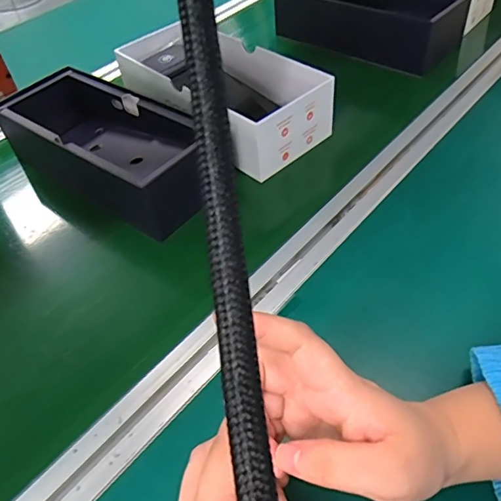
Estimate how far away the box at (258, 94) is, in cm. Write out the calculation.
Edges: (115, 50), (330, 136)
Physical size ≈ 28.4 cm
Size in the image = √((330 − 115)² + (136 − 50)²) = 232 px
Focal length ≈ 480 px
Distance = focal length × physical size / size in the image = 480 × 28.4 / 232 = 58.8 cm
